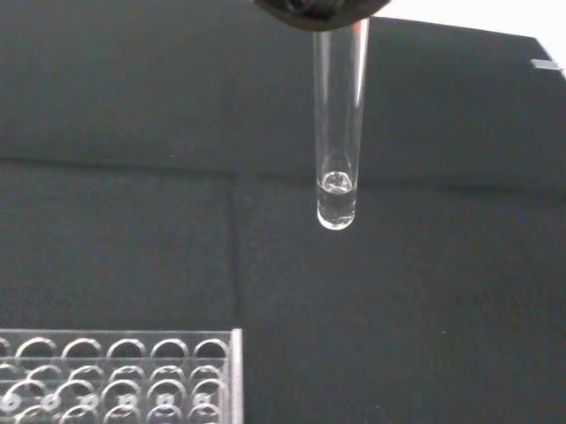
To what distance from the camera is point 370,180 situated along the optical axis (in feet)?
1.799

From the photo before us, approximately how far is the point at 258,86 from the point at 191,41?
10.4 cm

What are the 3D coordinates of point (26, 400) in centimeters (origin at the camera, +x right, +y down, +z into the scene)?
(-14.8, 10.8, 31.2)

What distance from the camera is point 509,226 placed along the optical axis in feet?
1.786

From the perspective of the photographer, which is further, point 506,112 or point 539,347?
point 506,112

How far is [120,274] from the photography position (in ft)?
1.378

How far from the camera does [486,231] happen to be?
1.749 feet

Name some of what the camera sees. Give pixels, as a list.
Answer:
- clear rack [119, 375]
- test tube [336, 132]

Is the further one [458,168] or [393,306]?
[458,168]

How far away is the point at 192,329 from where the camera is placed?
1.320ft

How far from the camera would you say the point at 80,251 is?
0.426 metres

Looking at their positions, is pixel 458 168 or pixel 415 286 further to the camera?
pixel 458 168

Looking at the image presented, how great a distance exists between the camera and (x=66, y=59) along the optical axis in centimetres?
57.5

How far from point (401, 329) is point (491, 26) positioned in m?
0.592

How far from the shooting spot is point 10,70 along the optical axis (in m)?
0.546

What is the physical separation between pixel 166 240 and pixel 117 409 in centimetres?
15.7

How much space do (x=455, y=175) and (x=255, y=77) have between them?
0.820ft

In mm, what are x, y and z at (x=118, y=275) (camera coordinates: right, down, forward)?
(-129, 48, 419)
